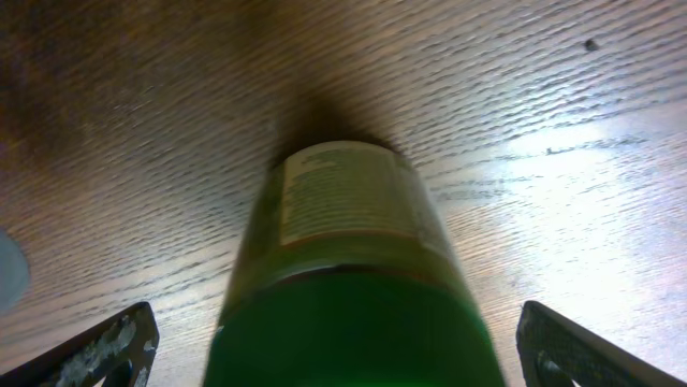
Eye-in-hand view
distance from fingertips to the green-lidded jar (cm) = 4
